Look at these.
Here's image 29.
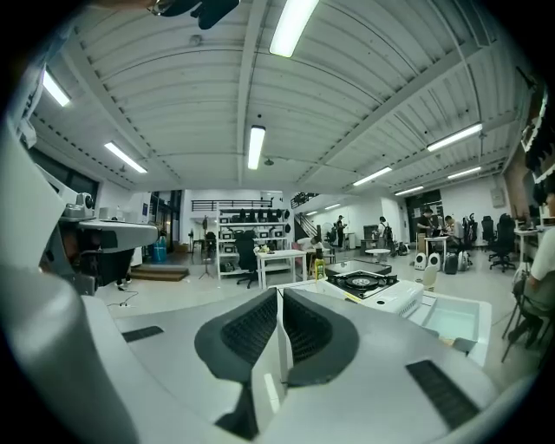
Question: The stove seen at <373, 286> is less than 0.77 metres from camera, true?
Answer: Yes

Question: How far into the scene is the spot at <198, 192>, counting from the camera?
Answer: It's about 4.67 metres away.

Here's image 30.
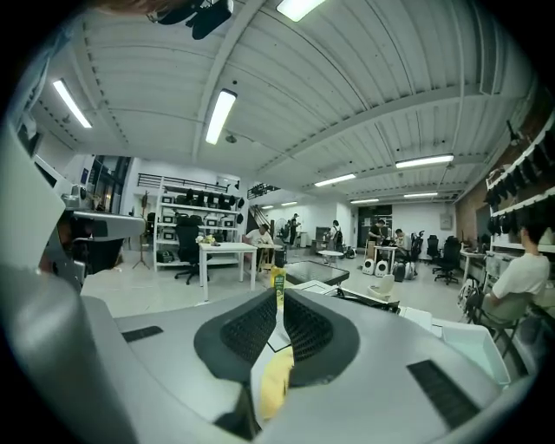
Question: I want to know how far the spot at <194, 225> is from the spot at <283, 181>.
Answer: Close to 3.42 metres.

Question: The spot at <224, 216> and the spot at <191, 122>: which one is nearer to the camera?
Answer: Looks like the spot at <191, 122>.

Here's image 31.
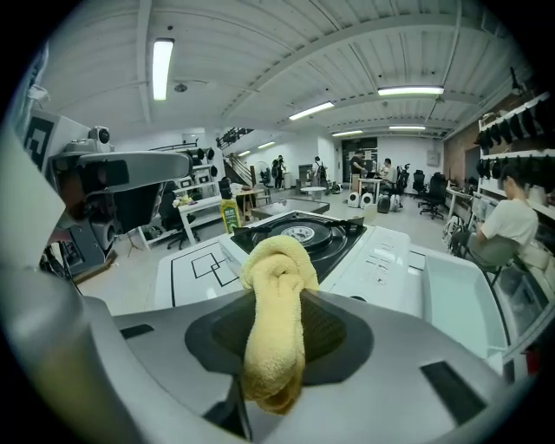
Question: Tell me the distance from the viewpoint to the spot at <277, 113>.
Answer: Somewhere near 3.38 metres.

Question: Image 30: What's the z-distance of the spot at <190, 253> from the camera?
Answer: Its depth is about 2.16 metres.

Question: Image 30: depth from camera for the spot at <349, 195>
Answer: The spot at <349, 195> sits about 5.30 metres away.

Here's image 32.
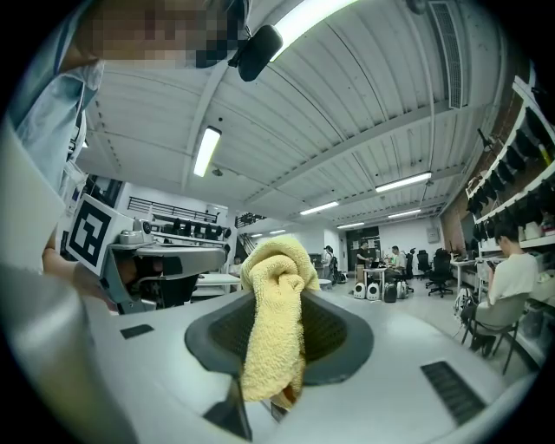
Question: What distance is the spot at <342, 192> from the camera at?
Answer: I'd estimate 3.48 metres.

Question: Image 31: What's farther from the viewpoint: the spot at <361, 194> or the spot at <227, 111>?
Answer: The spot at <361, 194> is more distant.

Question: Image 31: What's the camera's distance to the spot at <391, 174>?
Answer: I'd say 2.95 metres.

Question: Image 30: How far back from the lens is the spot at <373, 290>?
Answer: 1.31 metres or so.

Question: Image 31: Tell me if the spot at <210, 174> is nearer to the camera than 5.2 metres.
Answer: Yes

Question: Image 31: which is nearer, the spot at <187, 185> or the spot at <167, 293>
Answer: The spot at <167, 293> is closer.

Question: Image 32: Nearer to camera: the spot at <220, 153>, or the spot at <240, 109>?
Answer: The spot at <240, 109>, by the look of it.

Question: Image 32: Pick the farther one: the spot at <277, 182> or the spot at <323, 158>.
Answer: The spot at <277, 182> is more distant.

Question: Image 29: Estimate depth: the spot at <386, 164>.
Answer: 3.05 metres, roughly.

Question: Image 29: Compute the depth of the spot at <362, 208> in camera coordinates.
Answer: 4.64 metres, roughly.

